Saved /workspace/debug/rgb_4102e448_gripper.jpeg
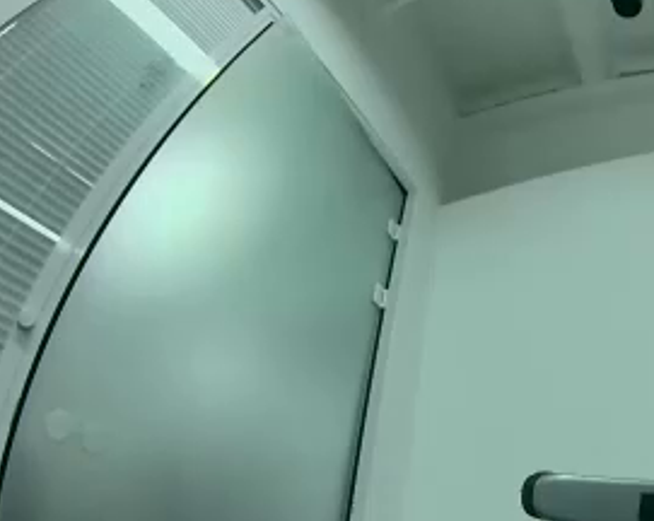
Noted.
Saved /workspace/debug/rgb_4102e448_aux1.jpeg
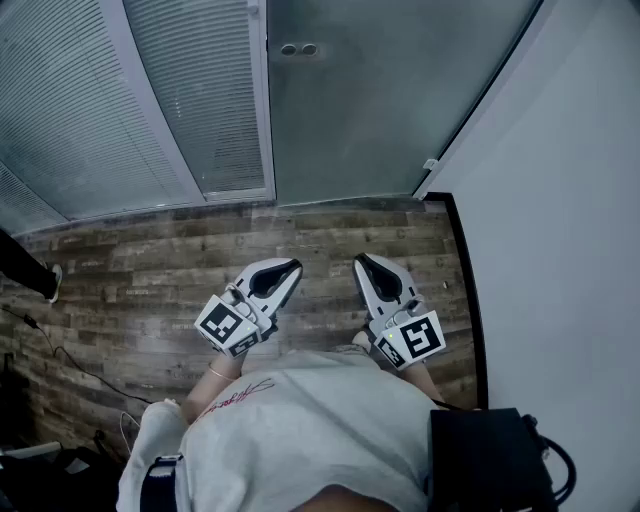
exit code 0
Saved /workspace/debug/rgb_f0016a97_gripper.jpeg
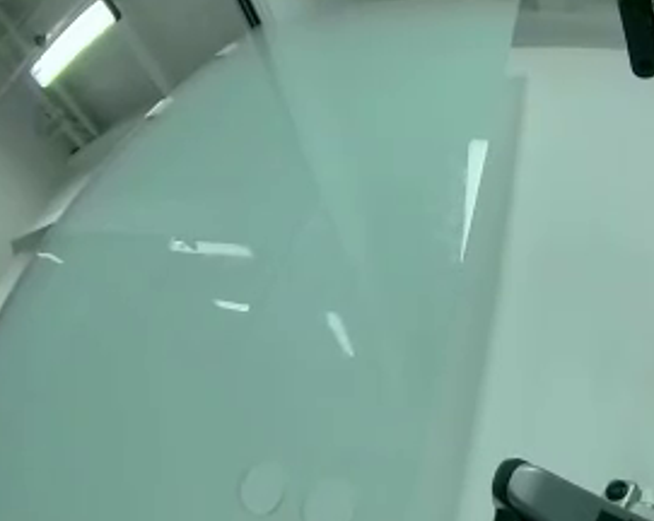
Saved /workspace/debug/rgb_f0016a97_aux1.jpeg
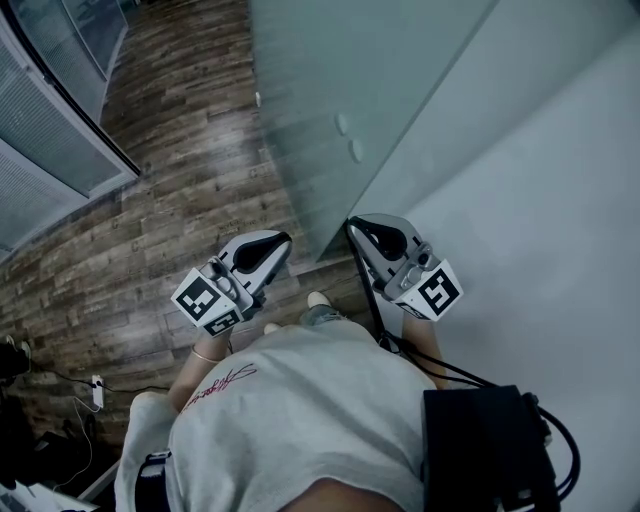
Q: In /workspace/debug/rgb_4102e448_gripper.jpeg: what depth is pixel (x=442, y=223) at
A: I'd estimate 1.79 meters.
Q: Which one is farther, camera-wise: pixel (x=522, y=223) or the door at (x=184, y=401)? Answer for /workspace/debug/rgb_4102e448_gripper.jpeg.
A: pixel (x=522, y=223)
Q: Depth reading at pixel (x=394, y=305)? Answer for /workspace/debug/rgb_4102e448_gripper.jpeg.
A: The depth is 1.33 meters.
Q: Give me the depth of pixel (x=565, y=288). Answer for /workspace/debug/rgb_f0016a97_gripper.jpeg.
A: 0.51 meters.
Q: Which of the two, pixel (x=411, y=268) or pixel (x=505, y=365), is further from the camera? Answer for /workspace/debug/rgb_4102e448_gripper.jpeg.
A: Pixel (x=411, y=268) is farther.
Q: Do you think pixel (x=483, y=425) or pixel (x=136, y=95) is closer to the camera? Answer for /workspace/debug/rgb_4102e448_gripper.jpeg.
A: Pixel (x=136, y=95) is nearer.
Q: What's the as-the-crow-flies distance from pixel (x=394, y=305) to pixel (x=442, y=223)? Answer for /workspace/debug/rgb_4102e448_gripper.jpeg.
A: It comes to 0.66 meters.
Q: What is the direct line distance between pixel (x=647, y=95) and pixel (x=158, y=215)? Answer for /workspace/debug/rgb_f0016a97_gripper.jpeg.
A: Approximately 1.27 meters.
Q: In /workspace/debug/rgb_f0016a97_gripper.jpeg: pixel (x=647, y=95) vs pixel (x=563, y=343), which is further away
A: My answer is pixel (x=647, y=95).
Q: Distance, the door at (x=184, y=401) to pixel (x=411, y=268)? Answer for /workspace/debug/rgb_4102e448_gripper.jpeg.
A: The distance is about 1.03 meters.
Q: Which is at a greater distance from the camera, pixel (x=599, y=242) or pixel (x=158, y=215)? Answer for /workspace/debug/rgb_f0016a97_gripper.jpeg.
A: That's pixel (x=158, y=215).
